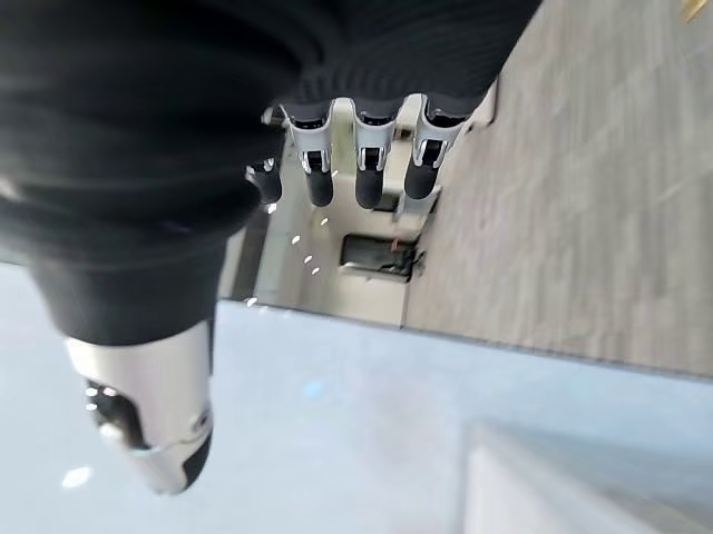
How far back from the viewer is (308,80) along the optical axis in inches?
2.44

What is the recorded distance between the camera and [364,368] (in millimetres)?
542

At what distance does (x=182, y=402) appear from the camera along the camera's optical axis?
2.58 inches

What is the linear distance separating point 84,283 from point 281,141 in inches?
1.46

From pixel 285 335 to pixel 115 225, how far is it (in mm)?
518

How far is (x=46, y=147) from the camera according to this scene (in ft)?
0.132

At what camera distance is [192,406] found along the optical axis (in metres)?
0.068

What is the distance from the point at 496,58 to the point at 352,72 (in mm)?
38

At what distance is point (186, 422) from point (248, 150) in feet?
0.168

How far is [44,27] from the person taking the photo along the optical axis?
34 millimetres

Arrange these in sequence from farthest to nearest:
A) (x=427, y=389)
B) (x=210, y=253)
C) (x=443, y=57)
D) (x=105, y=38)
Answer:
(x=427, y=389), (x=443, y=57), (x=210, y=253), (x=105, y=38)

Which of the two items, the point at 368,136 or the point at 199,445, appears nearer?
the point at 199,445

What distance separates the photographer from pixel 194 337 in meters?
0.063

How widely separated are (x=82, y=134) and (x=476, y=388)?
1.820ft

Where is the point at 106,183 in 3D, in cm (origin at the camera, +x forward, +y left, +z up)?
(4.3, 2.9, 1.2)

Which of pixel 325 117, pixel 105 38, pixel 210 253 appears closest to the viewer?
pixel 105 38

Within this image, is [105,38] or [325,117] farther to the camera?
[325,117]

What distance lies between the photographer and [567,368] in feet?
1.640

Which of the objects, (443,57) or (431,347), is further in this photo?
(431,347)

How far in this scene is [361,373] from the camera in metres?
0.540

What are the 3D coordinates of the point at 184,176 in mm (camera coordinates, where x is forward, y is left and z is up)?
(47, 21, 15)

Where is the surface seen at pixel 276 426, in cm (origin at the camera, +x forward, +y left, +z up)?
(52.3, 9.5, -21.0)
